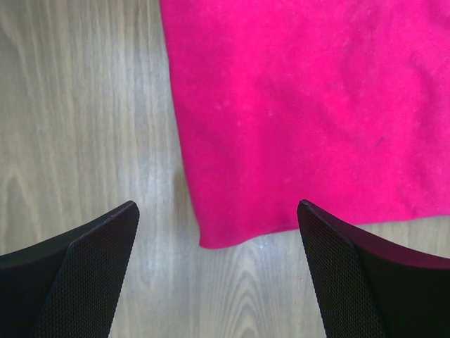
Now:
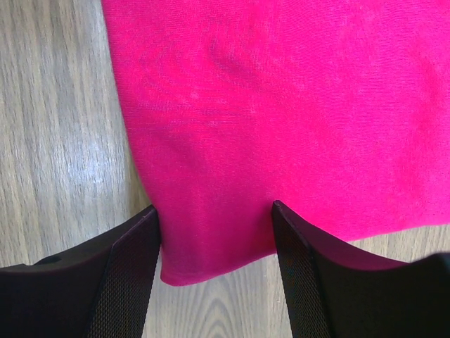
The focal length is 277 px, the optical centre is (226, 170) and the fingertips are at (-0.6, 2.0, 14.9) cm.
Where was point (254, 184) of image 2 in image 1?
[274, 172]
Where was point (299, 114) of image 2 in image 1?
[309, 115]
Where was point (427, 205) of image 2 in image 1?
[437, 196]
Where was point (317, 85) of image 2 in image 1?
[322, 91]
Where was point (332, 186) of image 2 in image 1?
[342, 175]
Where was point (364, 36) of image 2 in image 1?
[363, 51]
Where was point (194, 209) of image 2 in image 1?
[227, 189]
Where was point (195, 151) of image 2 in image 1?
[226, 144]
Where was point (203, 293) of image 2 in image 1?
[235, 265]
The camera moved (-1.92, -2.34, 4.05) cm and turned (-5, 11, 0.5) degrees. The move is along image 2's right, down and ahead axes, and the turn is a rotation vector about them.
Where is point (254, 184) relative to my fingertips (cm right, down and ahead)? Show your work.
Same point in image 1: (274, 172)
Lens distortion: small
Corrected for the turn = (274, 172) rotated by (5, -11, -0.5) degrees = (220, 148)
Parallax in y = 148 - 184 = -36 px
Pixels from centre = 148 - 170 = -22 px
Depth = (focal length · move down - pixels from centre · move ahead) / parallax = (277 · (-2.34) - (-22) · 4.05) / (-36) = (-648.18 - (-89.1)) / (-36) = -559.08 / (-36) = 15.5 cm
Right of the camera = (x - centre x) · depth / focal length = (254 - 226) · 15.5 / 277 = 1.6 cm
Down from the camera = (y - centre y) · depth / focal length = (184 - 170) · 15.5 / 277 = 0.8 cm
From the fingertips = (right, down, depth) - fingertips = (1.6, 0.8, 15.5) - (-0.6, 2.0, 14.9) = (2.2, -1.2, 0.6) cm
If I closed now, would that point be between the fingertips? maybe
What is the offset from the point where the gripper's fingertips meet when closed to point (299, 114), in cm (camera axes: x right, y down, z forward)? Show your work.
Same point in image 1: (309, 115)
Lens distortion: small
Corrected for the turn = (309, 115) rotated by (5, -11, -0.5) degrees = (254, 91)
Parallax in x = 254 - 299 = -45 px
Pixels from centre = 254 - 226 = 28 px
Depth = (focal length · move right - pixels from centre · move ahead) / parallax = (277 · (-1.92) - 28 · 4.05) / (-45) = (-531.84 - 113.4) / (-45) = -645.24 / (-45) = 14.3 cm
Right of the camera = (x - centre x) · depth / focal length = (299 - 226) · 14.3 / 277 = 3.8 cm
Down from the camera = (y - centre y) · depth / focal length = (114 - 170) · 14.3 / 277 = -2.9 cm
From the fingertips = (right, down, depth) - fingertips = (3.8, -2.9, 14.3) - (-0.6, 2.0, 14.9) = (4.4, -4.9, -0.6) cm
If I closed now, would that point be between the fingertips? no
